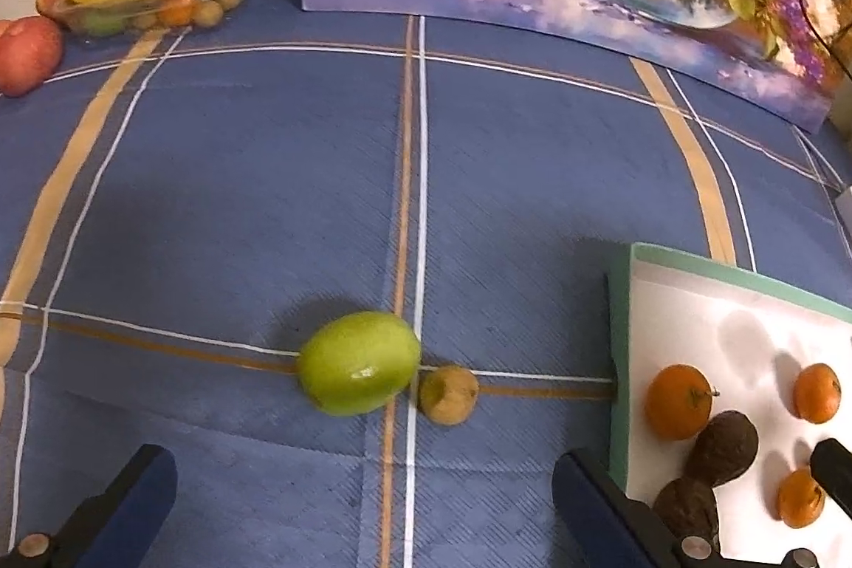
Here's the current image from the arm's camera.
After the wrist spins the camera 180 degrees about its viewing axis, where does the dark fruit at x=723, y=453 appear, left or right?
Answer:
left
If the dark fruit at x=723, y=453 and the green fruit at x=362, y=357 swapped places, which way would the green fruit at x=362, y=357 have to move across the image, left or right?
Answer:
right
